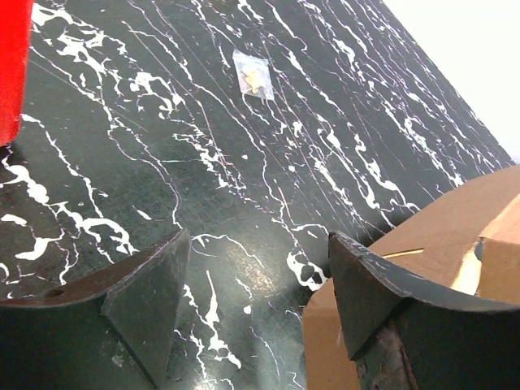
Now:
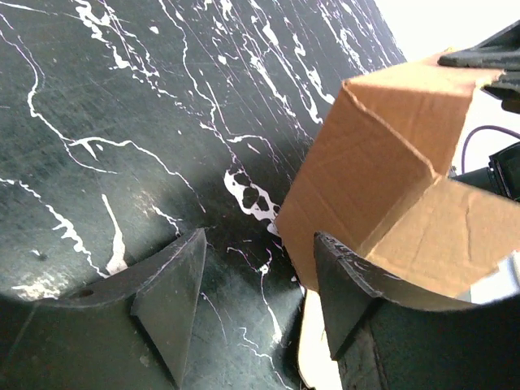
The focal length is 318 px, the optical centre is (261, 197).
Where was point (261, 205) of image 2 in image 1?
[315, 279]
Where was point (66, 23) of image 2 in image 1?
[194, 164]
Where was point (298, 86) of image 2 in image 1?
[357, 178]
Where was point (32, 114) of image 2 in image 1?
[174, 223]
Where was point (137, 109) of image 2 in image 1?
[230, 213]
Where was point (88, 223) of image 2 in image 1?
[197, 288]
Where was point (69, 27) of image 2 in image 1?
[196, 166]
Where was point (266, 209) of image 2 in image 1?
[320, 282]
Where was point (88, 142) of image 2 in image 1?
[201, 237]
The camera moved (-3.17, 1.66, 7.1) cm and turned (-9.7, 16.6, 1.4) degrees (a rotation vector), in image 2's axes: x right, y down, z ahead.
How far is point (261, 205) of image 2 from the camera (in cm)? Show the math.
In image 1: (315, 279)
Lens distortion: small
With the camera's turn undone = (315, 279) rotated by (9.7, -16.6, -1.4) degrees = (223, 223)
Disparity in x = 223 − 261 = -38 px
Pixels from centre = 223 − 261 = -38 px
Depth = (focal length × move right − pixels from centre × move ahead) ÷ disparity = (318 × (-3.17) − (-38) × 7.1) ÷ (-38) = (-1008.06 − (-269.8)) ÷ (-38) = -738.26 ÷ (-38) = 19.4 cm
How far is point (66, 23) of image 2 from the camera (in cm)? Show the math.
In image 1: (194, 164)
Lens distortion: small
With the camera's turn undone = (194, 164) rotated by (9.7, -16.6, -1.4) degrees = (82, 104)
Disparity in y = 104 − 23 = 81 px
Pixels from centre = 104 − 197 = -93 px
Depth = (focal length × move down − pixels from centre × move ahead) ÷ disparity = (318 × 1.66 − (-93) × 7.1) ÷ 81 = (527.88 − (-660.3)) ÷ 81 = 1188.18 ÷ 81 = 14.7 cm
